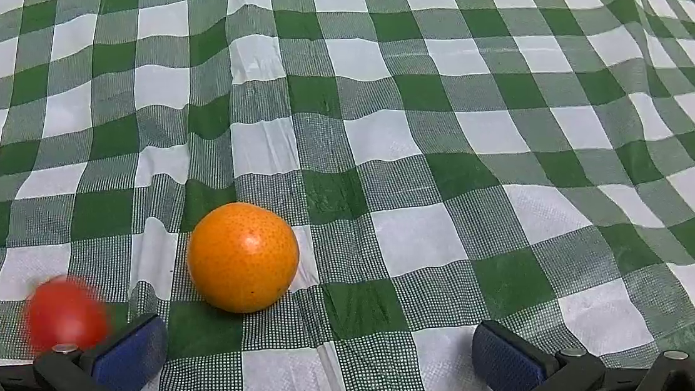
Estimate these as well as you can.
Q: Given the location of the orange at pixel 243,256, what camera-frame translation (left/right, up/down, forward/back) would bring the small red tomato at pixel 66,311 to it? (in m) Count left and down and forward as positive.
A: (-0.050, -0.015, +0.029)
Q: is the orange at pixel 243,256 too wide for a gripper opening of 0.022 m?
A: Yes
